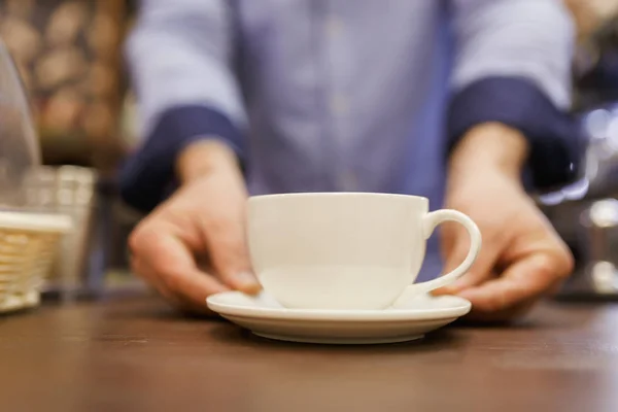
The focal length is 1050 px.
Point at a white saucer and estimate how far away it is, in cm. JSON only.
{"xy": [338, 320], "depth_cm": 55.1}
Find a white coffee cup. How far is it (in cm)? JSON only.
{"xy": [345, 248], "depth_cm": 59.4}
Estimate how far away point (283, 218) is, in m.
0.602
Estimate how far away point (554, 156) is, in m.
0.850
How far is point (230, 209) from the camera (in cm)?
74.5
